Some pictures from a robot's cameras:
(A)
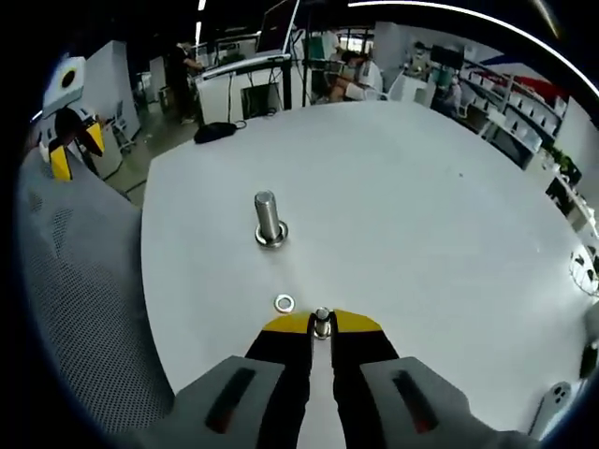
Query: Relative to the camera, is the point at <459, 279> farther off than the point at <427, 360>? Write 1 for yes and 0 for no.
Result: 1
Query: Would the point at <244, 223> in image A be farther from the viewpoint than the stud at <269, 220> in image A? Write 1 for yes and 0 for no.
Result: 1
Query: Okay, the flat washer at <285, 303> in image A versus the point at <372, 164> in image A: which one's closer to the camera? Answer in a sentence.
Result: Comparing the flat washer at <285, 303> in image A with the point at <372, 164> in image A, the nearer to the camera is the flat washer at <285, 303> in image A.
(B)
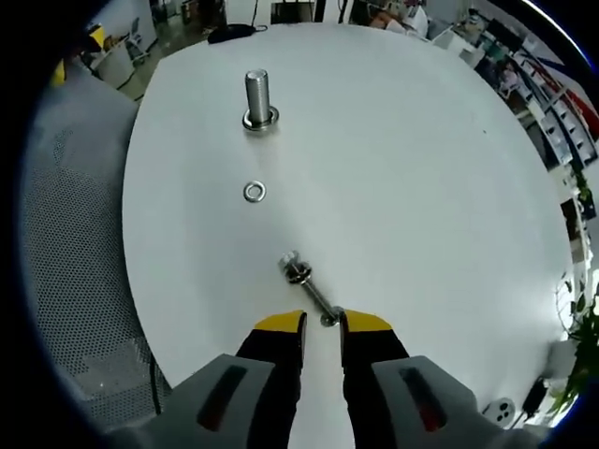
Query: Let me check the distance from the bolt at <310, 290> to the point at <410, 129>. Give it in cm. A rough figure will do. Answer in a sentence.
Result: The bolt at <310, 290> and the point at <410, 129> sit about 22 cm from each other.
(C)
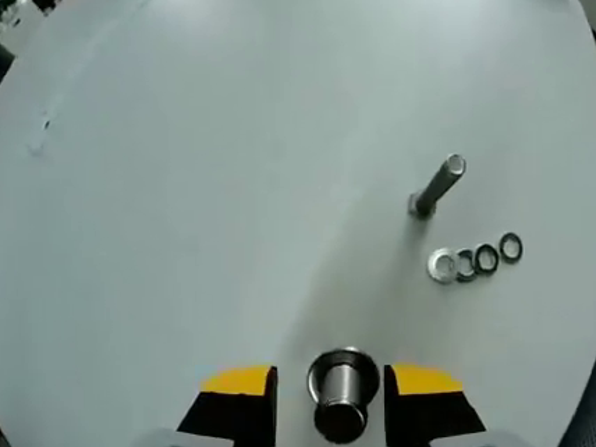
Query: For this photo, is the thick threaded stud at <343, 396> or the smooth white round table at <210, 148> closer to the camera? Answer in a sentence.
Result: Of the smooth white round table at <210, 148> and the thick threaded stud at <343, 396>, the one nearer the lens is the thick threaded stud.
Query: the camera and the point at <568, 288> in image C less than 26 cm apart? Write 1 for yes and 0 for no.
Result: 1
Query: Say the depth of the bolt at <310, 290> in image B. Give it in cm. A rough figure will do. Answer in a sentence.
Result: The bolt at <310, 290> in image B appears at a camera distance of 14 cm.
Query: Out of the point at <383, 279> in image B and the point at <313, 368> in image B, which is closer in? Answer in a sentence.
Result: Of the point at <313, 368> in image B and the point at <383, 279> in image B, the one nearer the lens is the point at <313, 368> in image B.
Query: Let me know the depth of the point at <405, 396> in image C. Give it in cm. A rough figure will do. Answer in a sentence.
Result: The distance between the lens and the point at <405, 396> in image C is 7 cm.
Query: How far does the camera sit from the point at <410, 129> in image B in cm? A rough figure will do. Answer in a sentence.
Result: Along the camera's viewing axis, the point at <410, 129> in image B is 21 cm out.
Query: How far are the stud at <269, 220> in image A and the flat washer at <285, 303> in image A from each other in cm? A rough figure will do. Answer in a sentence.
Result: The distance of the stud at <269, 220> in image A from the flat washer at <285, 303> in image A is about 8 cm.
